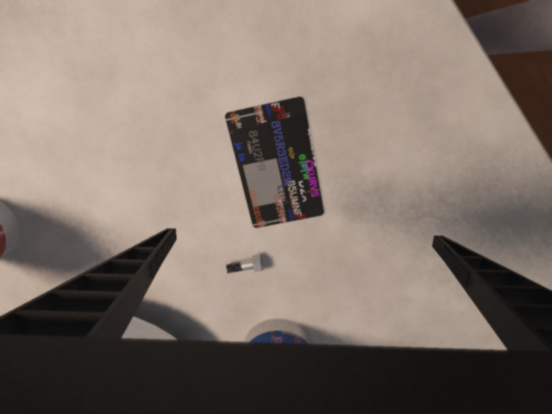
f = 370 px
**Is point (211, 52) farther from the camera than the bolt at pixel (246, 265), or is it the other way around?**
bolt at pixel (246, 265)

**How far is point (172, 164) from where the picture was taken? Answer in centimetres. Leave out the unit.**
25.9

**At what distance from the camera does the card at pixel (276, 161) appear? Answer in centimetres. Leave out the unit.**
25.7

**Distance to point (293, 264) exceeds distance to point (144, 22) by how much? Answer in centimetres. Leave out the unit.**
5.8

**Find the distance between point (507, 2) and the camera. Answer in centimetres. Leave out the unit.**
92.0

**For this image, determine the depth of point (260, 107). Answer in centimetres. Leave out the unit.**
24.4

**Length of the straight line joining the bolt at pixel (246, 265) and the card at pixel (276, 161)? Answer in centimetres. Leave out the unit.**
8.0

